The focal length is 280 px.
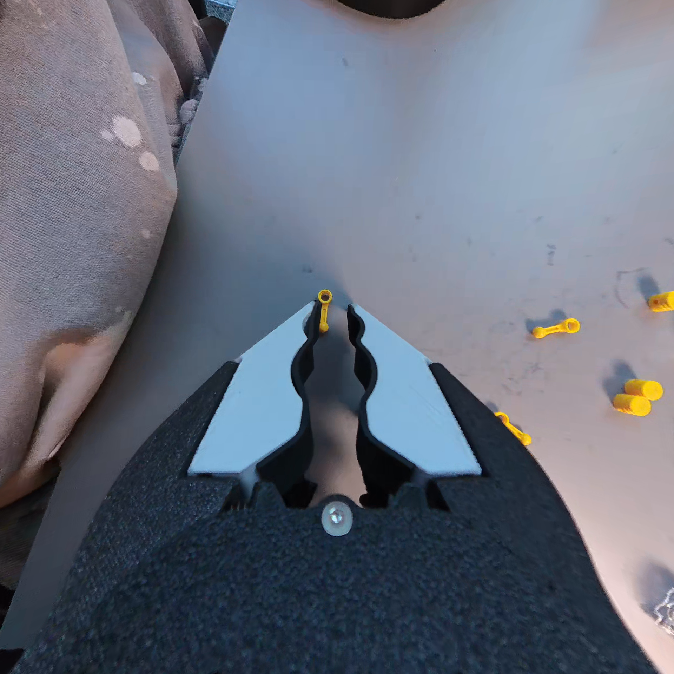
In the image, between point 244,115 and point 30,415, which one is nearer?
point 30,415

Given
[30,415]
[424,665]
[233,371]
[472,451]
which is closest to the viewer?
[424,665]

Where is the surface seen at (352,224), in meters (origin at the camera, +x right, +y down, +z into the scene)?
(0.009, -0.062, 0.157)

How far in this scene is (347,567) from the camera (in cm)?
4.6

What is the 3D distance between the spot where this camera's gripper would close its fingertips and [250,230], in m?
0.066

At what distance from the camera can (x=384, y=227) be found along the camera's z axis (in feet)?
0.513

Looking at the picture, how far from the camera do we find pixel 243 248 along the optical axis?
157 mm

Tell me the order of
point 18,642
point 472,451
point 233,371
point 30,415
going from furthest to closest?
point 18,642 > point 30,415 > point 233,371 > point 472,451

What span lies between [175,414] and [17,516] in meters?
0.184

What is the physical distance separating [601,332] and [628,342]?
0.015 meters

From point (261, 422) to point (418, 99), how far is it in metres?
0.190

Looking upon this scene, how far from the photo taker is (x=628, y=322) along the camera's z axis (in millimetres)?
152

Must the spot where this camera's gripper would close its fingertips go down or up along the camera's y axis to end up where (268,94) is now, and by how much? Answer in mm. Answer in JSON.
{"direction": "up", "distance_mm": 123}

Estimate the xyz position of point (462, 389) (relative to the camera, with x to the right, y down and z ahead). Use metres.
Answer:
(0.038, 0.016, 0.086)

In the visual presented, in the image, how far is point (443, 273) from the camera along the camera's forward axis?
0.508 ft

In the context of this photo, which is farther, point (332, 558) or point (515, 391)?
point (515, 391)

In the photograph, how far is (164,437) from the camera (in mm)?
71

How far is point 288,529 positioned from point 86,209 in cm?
12.9

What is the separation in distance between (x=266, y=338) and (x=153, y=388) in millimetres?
90

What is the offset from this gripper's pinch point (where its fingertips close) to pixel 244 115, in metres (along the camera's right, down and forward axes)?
(-0.052, -0.111, 0.007)

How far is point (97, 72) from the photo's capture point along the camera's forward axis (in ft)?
0.323

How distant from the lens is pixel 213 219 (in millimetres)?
157

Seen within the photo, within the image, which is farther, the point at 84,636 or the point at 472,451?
the point at 472,451

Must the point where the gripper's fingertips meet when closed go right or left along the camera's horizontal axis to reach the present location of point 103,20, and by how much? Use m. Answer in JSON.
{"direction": "left", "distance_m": 0.082}

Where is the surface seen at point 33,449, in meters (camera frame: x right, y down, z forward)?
(-0.144, 0.053, 0.134)

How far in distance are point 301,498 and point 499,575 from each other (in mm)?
122

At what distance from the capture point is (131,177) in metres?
0.116
